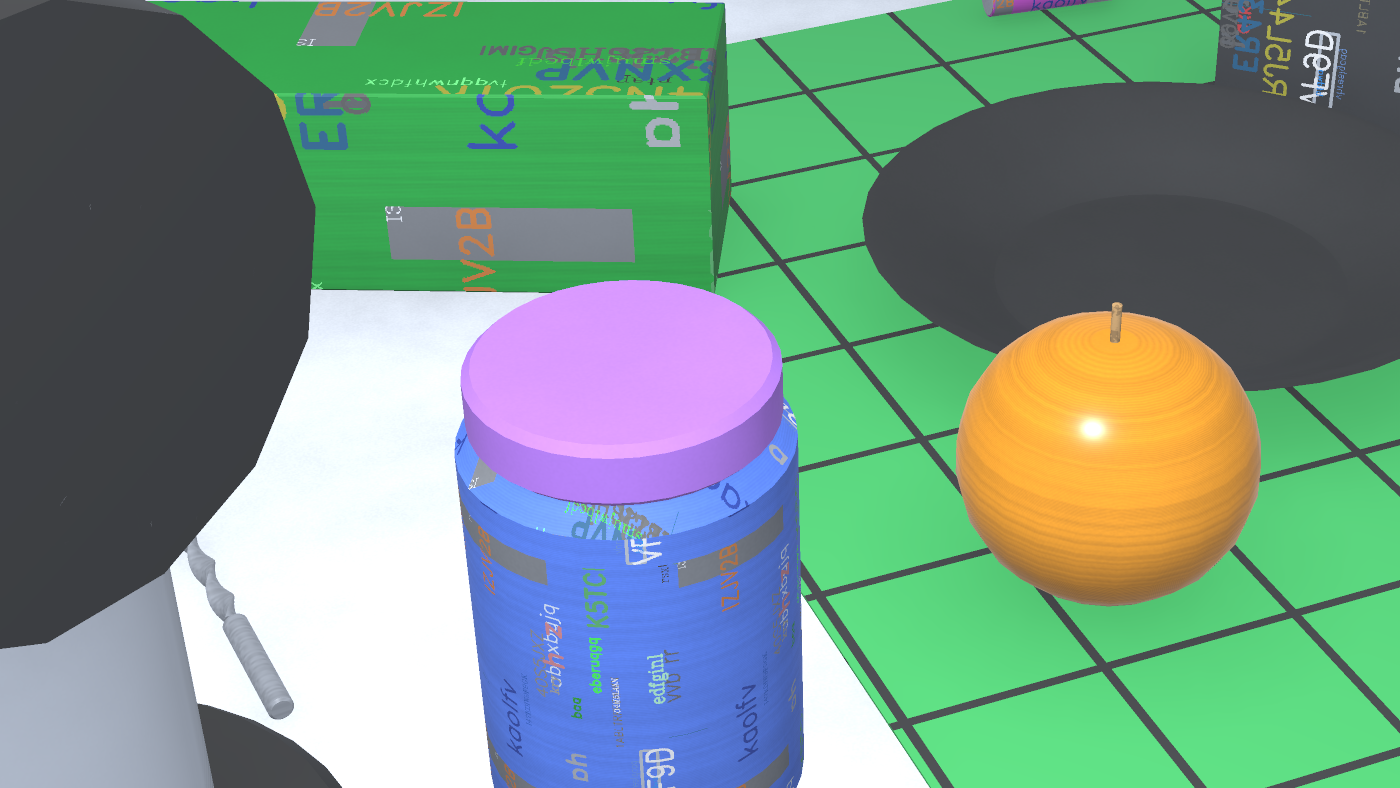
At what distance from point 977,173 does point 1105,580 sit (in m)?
0.23

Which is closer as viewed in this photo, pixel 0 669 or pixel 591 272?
pixel 0 669

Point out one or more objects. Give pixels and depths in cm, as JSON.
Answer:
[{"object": "jar", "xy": [633, 542], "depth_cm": 48.8}, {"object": "plate", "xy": [1155, 223], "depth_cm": 77.1}]

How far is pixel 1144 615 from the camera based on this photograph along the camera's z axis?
61.3 centimetres

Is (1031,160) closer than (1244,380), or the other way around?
(1244,380)

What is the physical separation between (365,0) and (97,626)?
0.56m

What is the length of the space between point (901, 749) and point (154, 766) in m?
0.20

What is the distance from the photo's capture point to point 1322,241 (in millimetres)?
757

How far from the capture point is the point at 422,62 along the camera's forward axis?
0.74 metres

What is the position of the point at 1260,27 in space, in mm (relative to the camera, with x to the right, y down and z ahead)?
(189, -123, 813)

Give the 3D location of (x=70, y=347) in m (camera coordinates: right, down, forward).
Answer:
(-0.098, -0.007, 0.377)

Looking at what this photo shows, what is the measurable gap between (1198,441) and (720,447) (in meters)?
0.15

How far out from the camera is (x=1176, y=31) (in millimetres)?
897

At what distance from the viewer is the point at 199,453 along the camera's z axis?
40.6cm

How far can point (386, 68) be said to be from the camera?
738mm

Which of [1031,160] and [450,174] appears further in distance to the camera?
[1031,160]

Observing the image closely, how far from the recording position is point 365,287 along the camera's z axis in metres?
0.76

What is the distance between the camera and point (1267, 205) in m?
0.78
